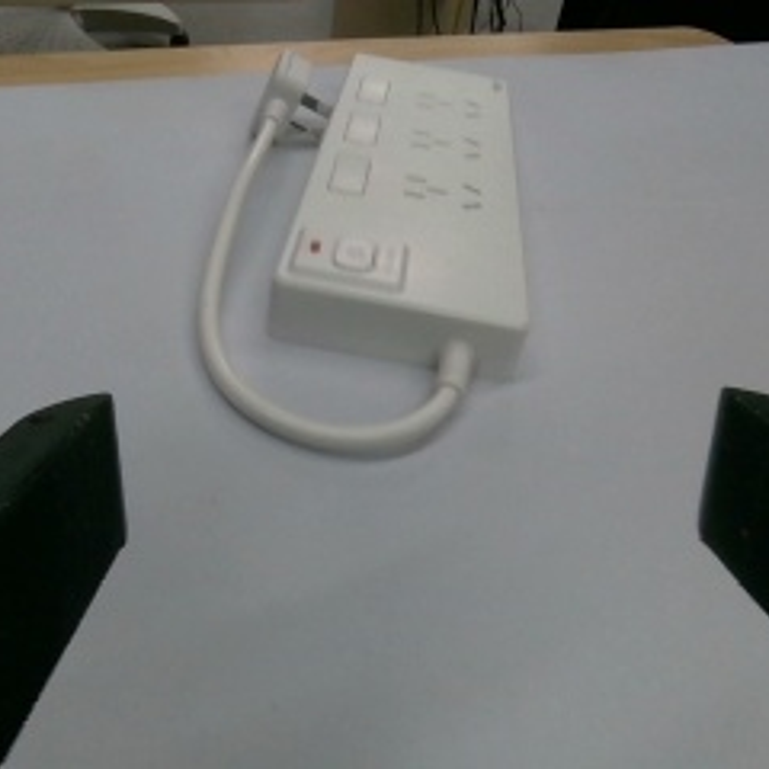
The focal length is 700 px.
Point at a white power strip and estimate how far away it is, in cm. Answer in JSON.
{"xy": [398, 277], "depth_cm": 23.3}
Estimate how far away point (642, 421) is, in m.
0.236
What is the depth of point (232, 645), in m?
0.164
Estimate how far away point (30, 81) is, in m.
0.406
